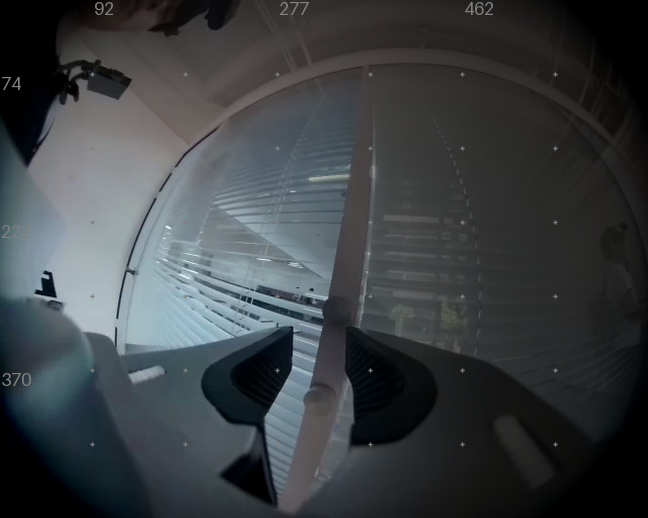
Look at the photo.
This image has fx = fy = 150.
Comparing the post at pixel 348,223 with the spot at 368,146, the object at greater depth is the spot at 368,146.
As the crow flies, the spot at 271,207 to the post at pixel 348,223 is 17.4 cm.
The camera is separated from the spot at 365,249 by 16.5 cm.
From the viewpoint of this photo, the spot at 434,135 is 20.5 cm away.
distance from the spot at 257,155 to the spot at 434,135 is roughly 46.2 cm
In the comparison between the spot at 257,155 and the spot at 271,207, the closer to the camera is the spot at 271,207.
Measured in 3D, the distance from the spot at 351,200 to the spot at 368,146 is 12.5 cm.
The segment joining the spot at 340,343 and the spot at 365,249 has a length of 10.1 cm.
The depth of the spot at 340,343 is 13.7 cm.
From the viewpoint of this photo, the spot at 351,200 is 19.8 cm away.
